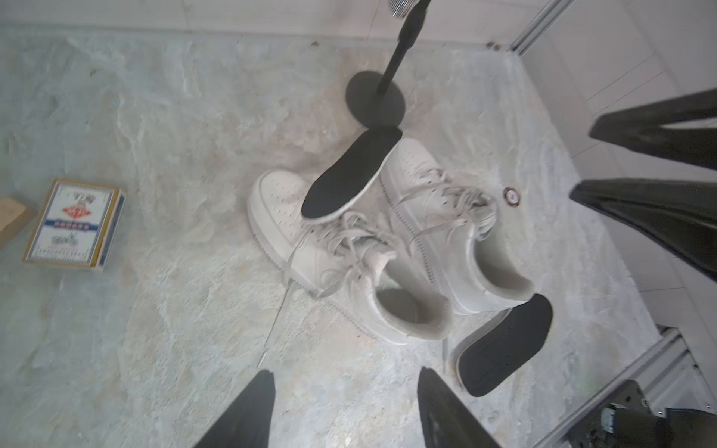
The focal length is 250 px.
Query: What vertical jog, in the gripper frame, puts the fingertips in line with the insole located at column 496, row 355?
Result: 24.0 cm down
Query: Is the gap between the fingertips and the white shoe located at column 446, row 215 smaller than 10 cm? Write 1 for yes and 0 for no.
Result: 0
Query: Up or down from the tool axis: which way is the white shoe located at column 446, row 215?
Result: down
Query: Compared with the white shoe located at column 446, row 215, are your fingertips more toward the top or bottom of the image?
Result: bottom
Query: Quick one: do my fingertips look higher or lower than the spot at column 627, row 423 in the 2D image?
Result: higher
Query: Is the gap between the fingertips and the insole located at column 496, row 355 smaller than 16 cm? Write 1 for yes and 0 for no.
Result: 0
